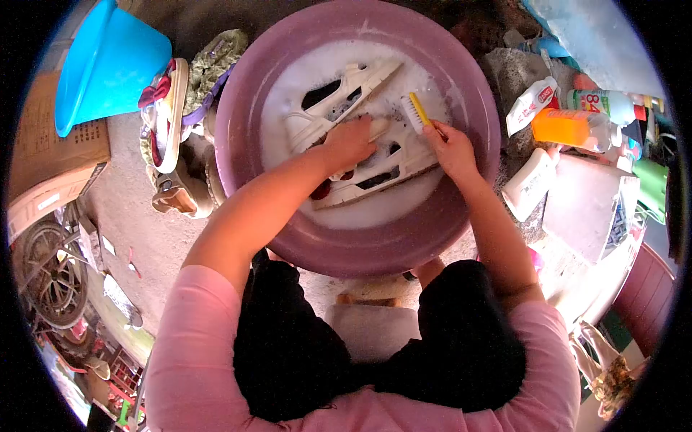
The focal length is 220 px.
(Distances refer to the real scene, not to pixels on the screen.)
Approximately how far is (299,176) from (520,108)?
0.356m

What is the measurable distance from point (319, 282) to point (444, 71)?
0.579 meters

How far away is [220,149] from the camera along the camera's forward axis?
0.296 m

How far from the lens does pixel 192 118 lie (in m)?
0.322

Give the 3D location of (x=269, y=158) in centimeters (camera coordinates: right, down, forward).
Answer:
(-14.1, -9.4, 38.6)

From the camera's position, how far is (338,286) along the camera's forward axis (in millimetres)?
587

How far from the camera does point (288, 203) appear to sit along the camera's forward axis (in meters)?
0.272

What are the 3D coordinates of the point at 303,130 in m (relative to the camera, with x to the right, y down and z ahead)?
(-0.074, -0.138, 0.364)

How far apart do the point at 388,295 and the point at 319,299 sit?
203 millimetres

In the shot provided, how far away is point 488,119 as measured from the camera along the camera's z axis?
289 mm

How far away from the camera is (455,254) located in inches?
22.48

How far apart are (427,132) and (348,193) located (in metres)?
0.171

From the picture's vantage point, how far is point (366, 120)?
0.355 metres

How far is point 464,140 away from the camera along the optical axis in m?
0.300

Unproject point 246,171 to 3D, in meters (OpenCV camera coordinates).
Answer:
(-0.173, -0.066, 0.356)

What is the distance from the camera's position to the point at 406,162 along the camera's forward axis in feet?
1.262
